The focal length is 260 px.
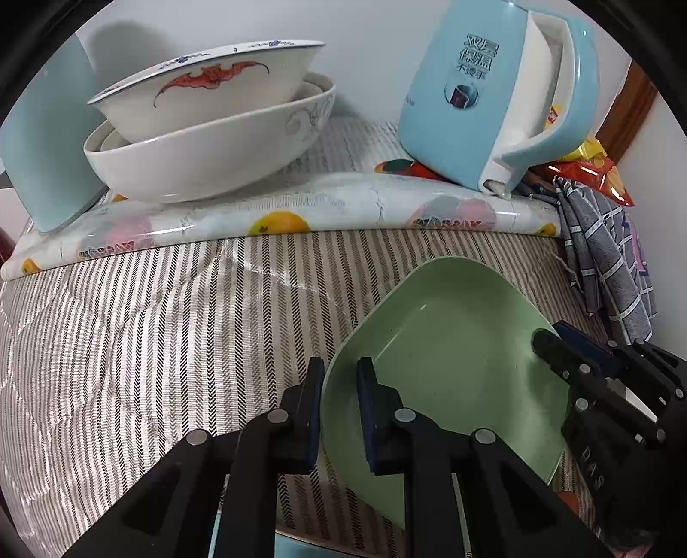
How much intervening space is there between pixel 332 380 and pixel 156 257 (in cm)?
14.0

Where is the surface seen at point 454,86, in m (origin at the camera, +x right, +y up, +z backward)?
(0.091, 0.169, -0.144)

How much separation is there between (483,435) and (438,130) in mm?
225

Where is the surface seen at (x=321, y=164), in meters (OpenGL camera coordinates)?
(-0.015, 0.115, -0.205)

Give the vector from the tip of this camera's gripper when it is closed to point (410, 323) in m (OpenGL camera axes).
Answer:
(0.039, 0.021, -0.010)

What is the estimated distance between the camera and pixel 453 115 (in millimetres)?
162

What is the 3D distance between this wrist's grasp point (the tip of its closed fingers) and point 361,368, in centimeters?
2.5

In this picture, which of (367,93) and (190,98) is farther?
(367,93)

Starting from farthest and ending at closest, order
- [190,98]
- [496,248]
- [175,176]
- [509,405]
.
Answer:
1. [496,248]
2. [509,405]
3. [175,176]
4. [190,98]

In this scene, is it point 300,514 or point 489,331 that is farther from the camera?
point 489,331

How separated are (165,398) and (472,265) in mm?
185

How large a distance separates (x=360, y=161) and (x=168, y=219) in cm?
16.7

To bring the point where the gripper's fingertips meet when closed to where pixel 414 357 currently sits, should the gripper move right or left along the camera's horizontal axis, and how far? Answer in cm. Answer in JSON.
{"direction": "right", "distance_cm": 4.1}

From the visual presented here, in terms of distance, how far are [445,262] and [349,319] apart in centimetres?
6.2

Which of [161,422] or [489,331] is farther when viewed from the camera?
[489,331]

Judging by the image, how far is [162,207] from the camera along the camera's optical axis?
0.459ft

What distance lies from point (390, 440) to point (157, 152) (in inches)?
6.05

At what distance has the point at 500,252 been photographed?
0.190m

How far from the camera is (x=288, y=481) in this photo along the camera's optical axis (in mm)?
102

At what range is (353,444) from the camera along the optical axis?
0.368 feet

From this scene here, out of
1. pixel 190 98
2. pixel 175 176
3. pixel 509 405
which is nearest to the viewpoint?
pixel 190 98

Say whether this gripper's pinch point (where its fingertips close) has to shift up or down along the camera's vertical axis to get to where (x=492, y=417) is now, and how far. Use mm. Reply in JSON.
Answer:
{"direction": "down", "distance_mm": 37}

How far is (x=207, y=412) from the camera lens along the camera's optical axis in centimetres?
11.1

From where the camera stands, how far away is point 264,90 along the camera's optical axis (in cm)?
10.9

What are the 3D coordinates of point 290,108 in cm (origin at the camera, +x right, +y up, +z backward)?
(-2.5, 9.5, -10.6)

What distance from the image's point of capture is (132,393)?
0.348ft

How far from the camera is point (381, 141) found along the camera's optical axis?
0.239 metres
